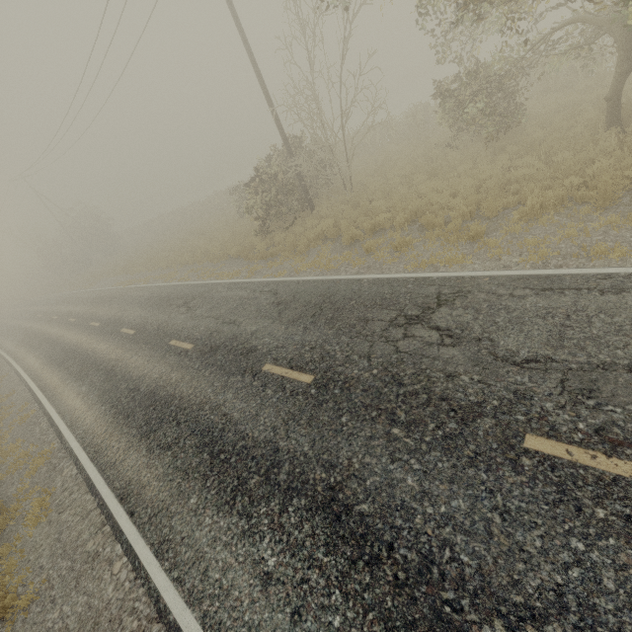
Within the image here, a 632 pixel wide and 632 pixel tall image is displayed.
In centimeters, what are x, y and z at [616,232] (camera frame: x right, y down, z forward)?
(585, -162, 614)

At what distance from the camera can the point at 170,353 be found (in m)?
9.83

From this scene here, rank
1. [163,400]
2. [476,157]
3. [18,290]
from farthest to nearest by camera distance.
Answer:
[18,290] > [476,157] > [163,400]

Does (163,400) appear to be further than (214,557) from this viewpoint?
Yes

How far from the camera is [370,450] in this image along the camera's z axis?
14.6ft

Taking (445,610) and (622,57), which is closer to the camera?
(445,610)

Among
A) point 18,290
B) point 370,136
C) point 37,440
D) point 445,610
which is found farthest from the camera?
point 18,290

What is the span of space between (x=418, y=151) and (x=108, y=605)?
18.6 meters

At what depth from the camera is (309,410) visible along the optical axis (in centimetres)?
553

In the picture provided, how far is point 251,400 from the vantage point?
6.41 metres

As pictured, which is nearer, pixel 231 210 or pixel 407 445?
pixel 407 445

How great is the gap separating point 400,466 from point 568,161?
9.01 metres

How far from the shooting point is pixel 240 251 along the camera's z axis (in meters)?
16.0

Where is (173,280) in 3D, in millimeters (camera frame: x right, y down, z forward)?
(-8043, -1976, 17812)

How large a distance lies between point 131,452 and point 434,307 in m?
7.11

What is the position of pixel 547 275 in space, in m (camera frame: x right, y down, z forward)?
(4.25, -0.75, 5.80)

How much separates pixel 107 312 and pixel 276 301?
13.1m

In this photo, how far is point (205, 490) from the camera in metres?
5.20

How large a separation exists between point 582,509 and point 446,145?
15153 millimetres

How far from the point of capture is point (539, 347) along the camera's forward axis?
15.1ft

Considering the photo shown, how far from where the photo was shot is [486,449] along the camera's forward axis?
3816 mm
